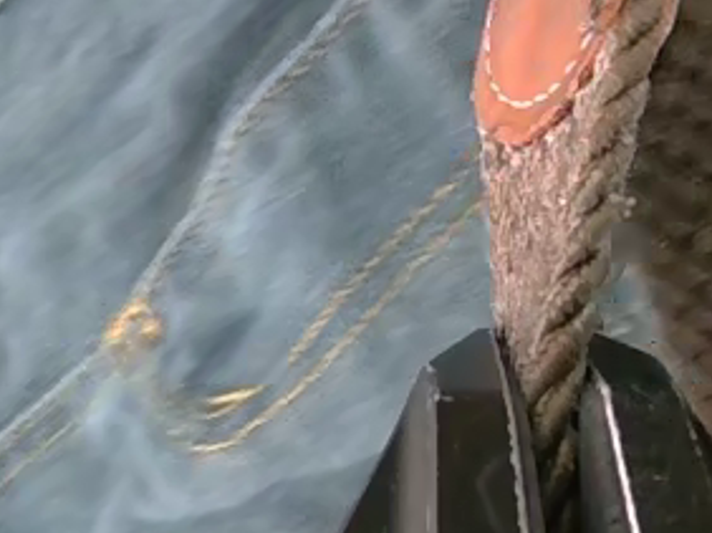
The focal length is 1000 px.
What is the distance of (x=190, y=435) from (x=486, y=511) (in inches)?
5.70

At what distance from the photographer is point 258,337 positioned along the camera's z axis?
0.612ft

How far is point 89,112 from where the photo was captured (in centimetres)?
21.3

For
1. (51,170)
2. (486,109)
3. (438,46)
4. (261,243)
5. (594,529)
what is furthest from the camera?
(51,170)

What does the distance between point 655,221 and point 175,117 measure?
12.6 centimetres

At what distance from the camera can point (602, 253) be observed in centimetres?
7.6

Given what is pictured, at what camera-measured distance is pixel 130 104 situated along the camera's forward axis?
0.21 meters

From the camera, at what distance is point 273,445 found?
188 millimetres

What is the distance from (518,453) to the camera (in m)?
0.07

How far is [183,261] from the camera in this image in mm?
199

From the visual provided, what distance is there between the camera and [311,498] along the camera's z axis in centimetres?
18.4

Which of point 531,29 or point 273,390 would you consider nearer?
point 531,29

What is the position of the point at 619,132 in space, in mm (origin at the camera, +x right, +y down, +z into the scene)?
(20, -10, 76)

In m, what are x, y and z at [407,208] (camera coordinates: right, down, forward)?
(0.008, -0.009, 0.160)

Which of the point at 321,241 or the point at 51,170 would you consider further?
the point at 51,170

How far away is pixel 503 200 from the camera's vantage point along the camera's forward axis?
8.8 cm

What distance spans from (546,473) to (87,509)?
6.72 inches

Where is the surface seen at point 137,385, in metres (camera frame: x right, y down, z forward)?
(-0.045, 0.025, 0.212)

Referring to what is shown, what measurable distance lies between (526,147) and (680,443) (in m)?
0.03

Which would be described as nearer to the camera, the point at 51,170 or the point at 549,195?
the point at 549,195

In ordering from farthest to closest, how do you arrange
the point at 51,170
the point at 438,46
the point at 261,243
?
the point at 51,170, the point at 261,243, the point at 438,46

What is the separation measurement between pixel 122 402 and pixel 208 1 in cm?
8.5

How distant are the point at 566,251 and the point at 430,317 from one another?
0.272ft
